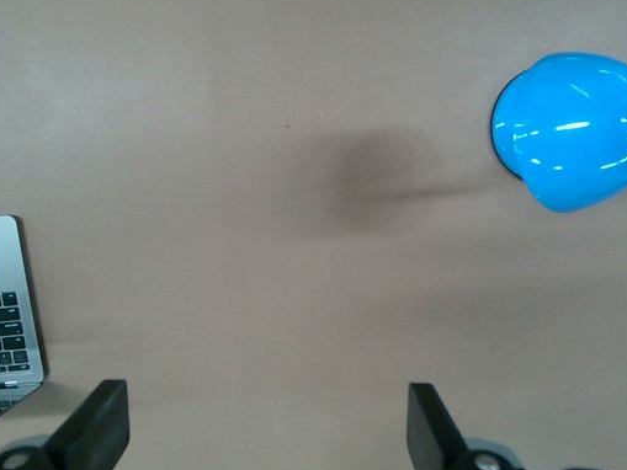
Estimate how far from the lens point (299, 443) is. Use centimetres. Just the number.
63.0

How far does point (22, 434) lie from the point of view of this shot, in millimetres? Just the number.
608

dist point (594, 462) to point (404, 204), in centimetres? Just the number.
44.3

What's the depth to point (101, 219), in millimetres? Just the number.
564

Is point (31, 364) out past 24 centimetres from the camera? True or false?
true

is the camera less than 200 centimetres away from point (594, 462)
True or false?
true

